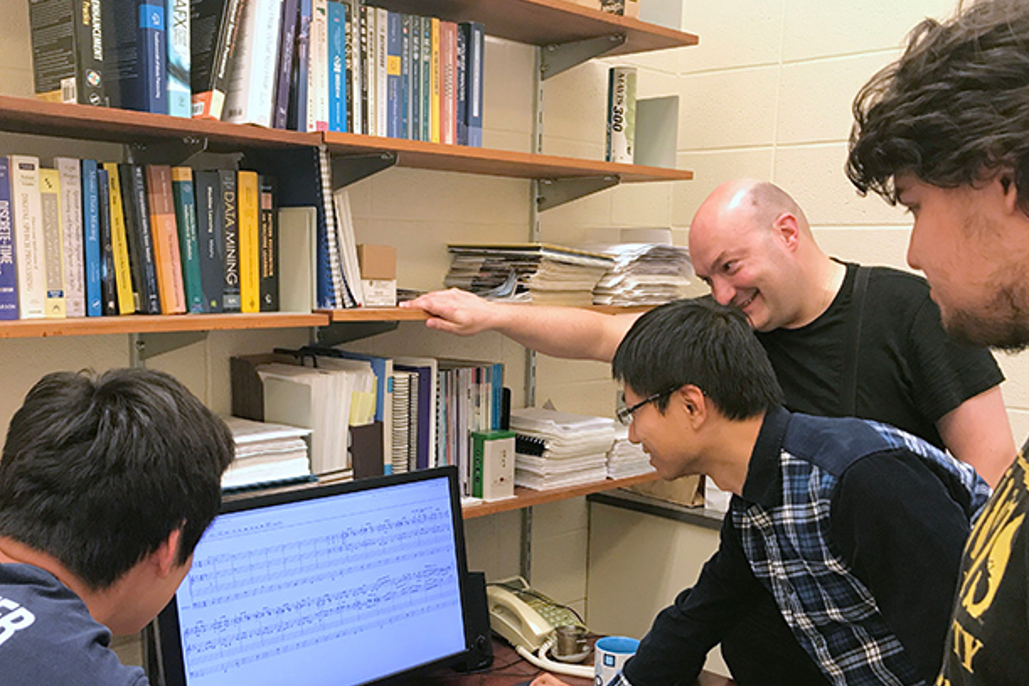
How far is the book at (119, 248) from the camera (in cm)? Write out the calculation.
Opposite edges: (110, 163), (127, 315)
True span ≈ 25.4 cm
Apparent span = sqrt((127 - 110)^2 + (315 - 163)^2) = 153 px
Focal length ≈ 1050 px
Distance from the camera = focal length * true span / apparent span = 1050 * 25.4 / 153 = 174.3 cm
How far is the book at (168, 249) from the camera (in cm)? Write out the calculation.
Opposite edges: (157, 165), (173, 314)
True span ≈ 25.5 cm
Apparent span = sqrt((173 - 157)^2 + (314 - 165)^2) = 150 px
Distance from the camera = focal length * true span / apparent span = 1050 * 25.5 / 150 = 178.5 cm
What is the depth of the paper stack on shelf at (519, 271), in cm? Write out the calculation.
Opposite edges: (448, 247), (613, 265)
True span ≈ 39.0 cm
Apparent span = sqrt((613 - 448)^2 + (265 - 247)^2) = 166 px
Distance from the camera = focal length * true span / apparent span = 1050 * 39.0 / 166 = 246.7 cm
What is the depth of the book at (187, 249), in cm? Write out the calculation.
Opposite edges: (181, 167), (193, 313)
True span ≈ 25.4 cm
Apparent span = sqrt((193 - 181)^2 + (313 - 167)^2) = 146 px
Distance from the camera = focal length * true span / apparent span = 1050 * 25.4 / 146 = 182.7 cm
